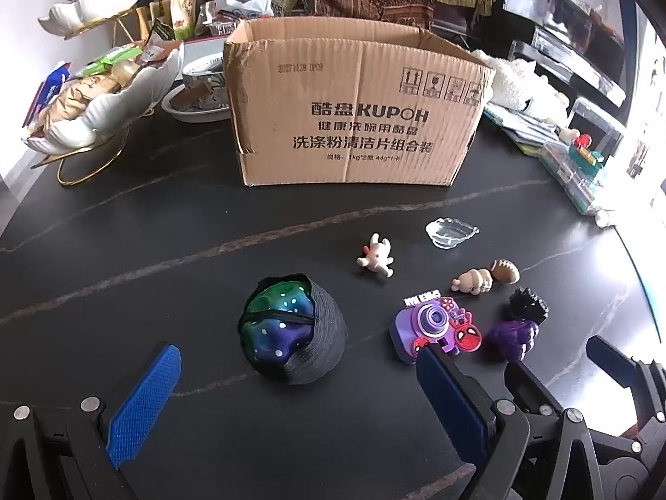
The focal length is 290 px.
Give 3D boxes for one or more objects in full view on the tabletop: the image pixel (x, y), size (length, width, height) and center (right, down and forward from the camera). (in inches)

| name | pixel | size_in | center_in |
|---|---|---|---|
| beige toy figurine | [473, 281] | [1.3, 0.7, 0.8] | [4.7, 1.1, 8.8] |
| white toy figurine | [377, 259] | [1.4, 1.1, 0.7] | [1.5, 0.2, 9.2] |
| clear plastic dish | [445, 233] | [2.2, 0.8, 0.7] | [4.4, -0.6, 10.1] |

